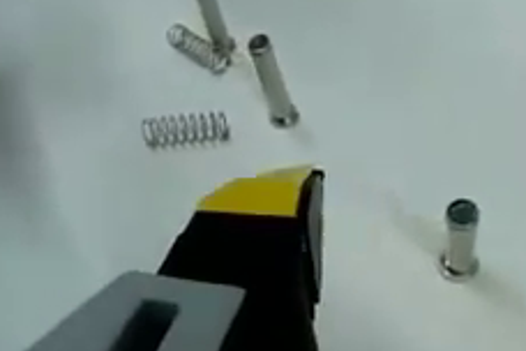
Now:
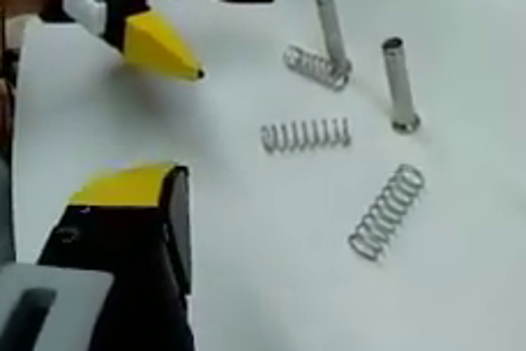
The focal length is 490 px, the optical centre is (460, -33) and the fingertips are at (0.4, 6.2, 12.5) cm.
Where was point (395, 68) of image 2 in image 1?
[265, 66]
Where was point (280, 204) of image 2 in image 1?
[159, 208]
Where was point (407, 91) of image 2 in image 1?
[281, 86]
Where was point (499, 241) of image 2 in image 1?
[370, 256]
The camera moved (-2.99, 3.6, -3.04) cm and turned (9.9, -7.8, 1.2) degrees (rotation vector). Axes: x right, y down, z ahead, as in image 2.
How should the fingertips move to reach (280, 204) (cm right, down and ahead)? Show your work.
In image 1: (159, 208)
Lens distortion: too large to triangulate
Estimated depth ≈ 21.8 cm
Right of the camera ≈ -9.2 cm
Down from the camera ≈ 12.2 cm
Offset = (right, down, depth) - fingertips = (-9.2, 12.2, 21.8) - (0.4, 6.2, 12.5) = (-9.6, 6.0, 9.3) cm
Is that point where the fingertips would close? no
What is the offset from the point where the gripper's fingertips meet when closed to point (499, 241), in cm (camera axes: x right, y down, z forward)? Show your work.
In image 1: (370, 256)
Lens distortion: too large to triangulate
Estimated depth ≈ 19.8 cm
Right of the camera ≈ 1.8 cm
Down from the camera ≈ 12.5 cm
Offset = (right, down, depth) - fingertips = (1.8, 12.5, 19.8) - (0.4, 6.2, 12.5) = (1.4, 6.3, 7.3) cm
Is that point where the fingertips would close? no
